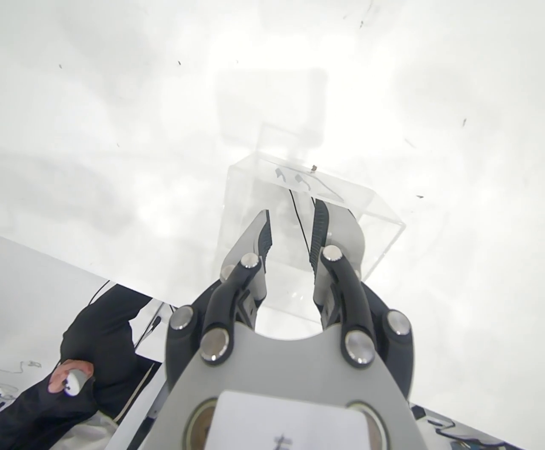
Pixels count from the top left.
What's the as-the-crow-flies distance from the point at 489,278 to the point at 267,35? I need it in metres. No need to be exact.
~0.24 m
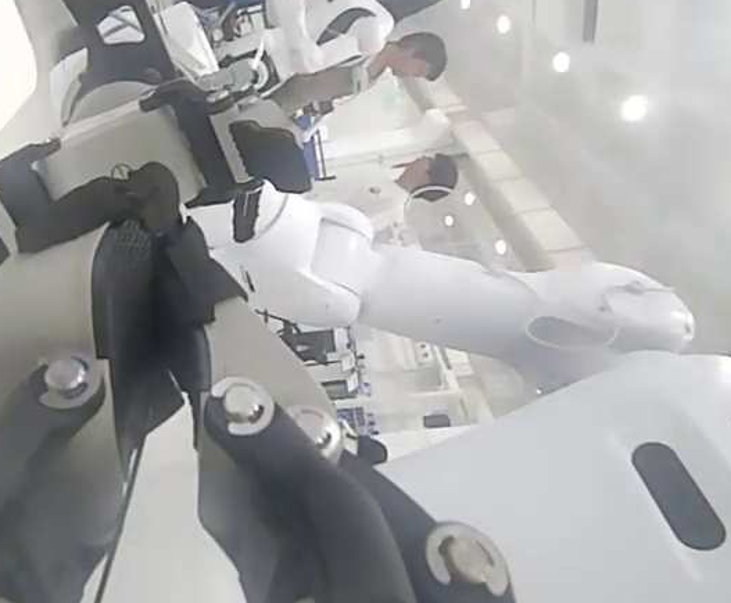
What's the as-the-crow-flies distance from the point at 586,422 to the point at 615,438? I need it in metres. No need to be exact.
~0.02 m
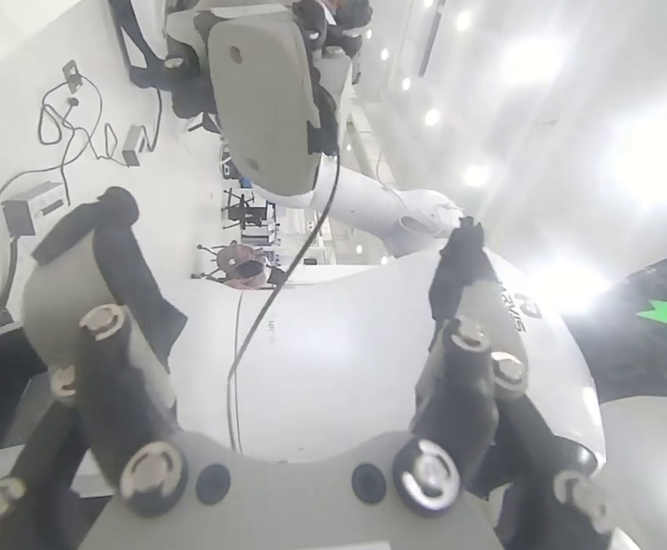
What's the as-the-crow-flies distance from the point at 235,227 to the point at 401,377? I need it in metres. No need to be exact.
~5.18 m
